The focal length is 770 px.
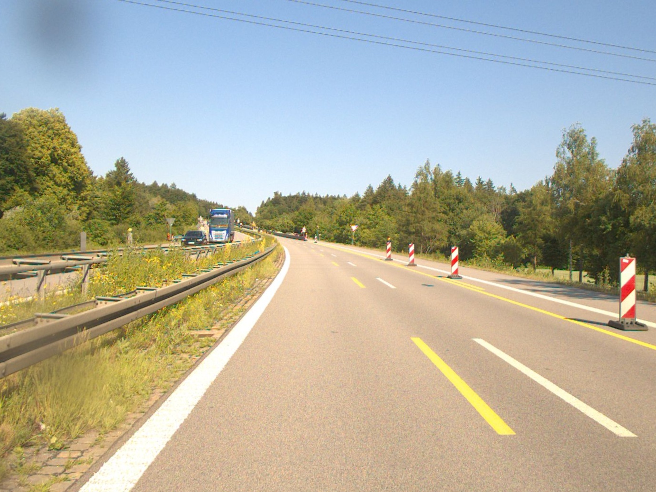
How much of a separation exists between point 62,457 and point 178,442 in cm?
87

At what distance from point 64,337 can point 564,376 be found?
539 cm

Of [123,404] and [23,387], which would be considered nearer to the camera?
[23,387]

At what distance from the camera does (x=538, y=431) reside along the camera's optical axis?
6.27 metres

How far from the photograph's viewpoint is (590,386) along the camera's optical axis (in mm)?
8099

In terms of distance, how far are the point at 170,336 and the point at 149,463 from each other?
235 inches

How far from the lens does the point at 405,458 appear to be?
5523 mm

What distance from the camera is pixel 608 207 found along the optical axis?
70.8 m

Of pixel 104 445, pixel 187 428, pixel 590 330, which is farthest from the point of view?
pixel 590 330

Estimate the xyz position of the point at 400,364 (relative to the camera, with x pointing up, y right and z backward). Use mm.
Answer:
(-1423, 914, -9630)

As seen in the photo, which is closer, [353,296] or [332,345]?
[332,345]

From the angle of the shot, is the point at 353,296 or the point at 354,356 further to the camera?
the point at 353,296

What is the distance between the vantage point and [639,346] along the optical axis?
11141 mm

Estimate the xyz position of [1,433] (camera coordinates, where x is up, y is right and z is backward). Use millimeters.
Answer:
(-1282, -2337, -5519)

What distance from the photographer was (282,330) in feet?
42.5

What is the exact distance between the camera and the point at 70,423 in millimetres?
6007

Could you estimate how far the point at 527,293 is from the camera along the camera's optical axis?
22.0 m

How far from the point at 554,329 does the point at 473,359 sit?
3963 millimetres

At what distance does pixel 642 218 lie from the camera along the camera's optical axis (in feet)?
213

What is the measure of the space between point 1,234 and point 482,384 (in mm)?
38966

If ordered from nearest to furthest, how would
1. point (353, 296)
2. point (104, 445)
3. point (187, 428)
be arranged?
point (104, 445)
point (187, 428)
point (353, 296)

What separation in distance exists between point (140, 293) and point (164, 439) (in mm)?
5666

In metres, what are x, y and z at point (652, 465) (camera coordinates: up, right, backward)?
(-1.42, 2.20, -5.19)
